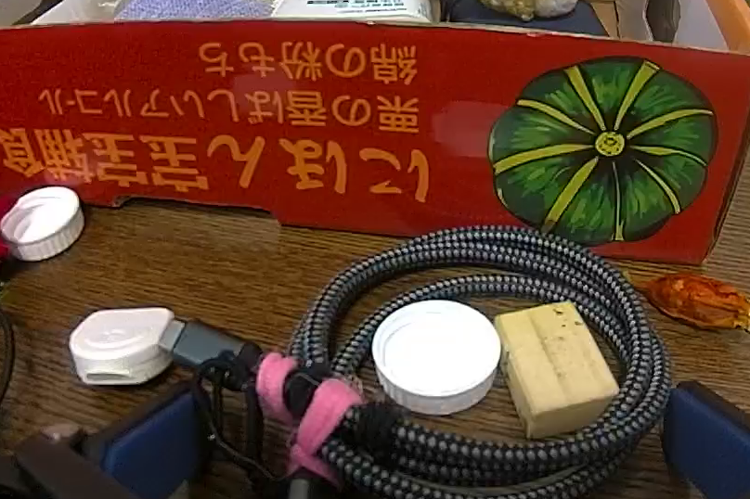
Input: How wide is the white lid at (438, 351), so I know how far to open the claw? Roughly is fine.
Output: 3 cm
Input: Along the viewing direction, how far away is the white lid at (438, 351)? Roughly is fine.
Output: 16 cm
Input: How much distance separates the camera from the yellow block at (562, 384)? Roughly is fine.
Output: 15 cm
